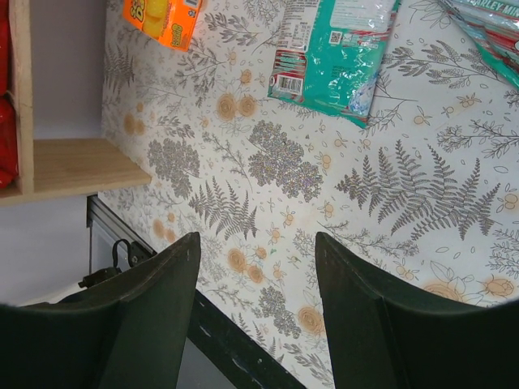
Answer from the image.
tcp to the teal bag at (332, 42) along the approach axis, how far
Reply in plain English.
For the fingertips to be even with the teal bag at (332, 42), the arm must advance 0.252 m.
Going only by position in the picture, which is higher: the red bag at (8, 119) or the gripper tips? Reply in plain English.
In the picture, the red bag at (8, 119) appears higher than the gripper tips.
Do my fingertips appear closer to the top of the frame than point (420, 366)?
Yes.
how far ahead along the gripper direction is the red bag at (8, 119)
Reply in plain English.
Along the tool axis, the red bag at (8, 119) sits beyond the tool tip by 0.263 m.
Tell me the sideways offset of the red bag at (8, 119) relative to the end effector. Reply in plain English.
In the left-right direction, the red bag at (8, 119) is displaced from the claw by 0.331 m to the left.
